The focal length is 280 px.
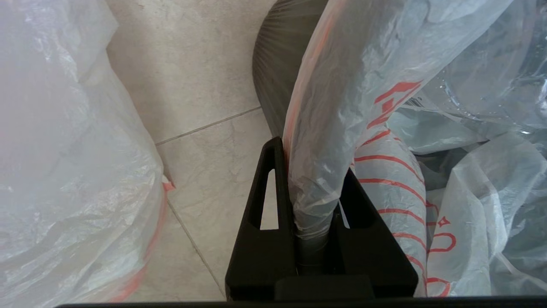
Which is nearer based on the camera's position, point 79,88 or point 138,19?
point 79,88

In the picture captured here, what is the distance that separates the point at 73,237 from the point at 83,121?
10.5 centimetres

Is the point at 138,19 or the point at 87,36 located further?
the point at 138,19

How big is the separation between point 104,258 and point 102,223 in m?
0.033

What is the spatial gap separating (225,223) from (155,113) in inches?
6.98

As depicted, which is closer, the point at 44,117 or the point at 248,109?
the point at 44,117

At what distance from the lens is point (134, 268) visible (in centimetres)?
26.9

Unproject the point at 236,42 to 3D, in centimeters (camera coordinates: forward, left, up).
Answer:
(33.1, 4.4, 13.8)

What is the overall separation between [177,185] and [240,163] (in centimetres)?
8.7

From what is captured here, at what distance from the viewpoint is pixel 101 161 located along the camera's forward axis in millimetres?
227

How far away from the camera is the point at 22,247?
22.7 centimetres

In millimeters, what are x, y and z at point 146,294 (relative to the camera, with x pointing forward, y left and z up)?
(427, 196, -213)

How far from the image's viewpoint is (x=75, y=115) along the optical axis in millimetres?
202

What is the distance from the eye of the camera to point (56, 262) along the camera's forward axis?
0.235 m

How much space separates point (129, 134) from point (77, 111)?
0.039m

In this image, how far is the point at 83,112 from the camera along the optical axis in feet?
0.663

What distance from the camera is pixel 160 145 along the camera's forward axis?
1.126 feet

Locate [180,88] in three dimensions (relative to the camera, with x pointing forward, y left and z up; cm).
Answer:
(33.5, 11.3, 8.3)

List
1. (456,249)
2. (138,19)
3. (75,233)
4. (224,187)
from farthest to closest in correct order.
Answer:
1. (224,187)
2. (138,19)
3. (75,233)
4. (456,249)

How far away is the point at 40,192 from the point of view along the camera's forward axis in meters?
0.221

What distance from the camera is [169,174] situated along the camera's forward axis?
354mm

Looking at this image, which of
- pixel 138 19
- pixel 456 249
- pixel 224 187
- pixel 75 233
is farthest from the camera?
pixel 224 187
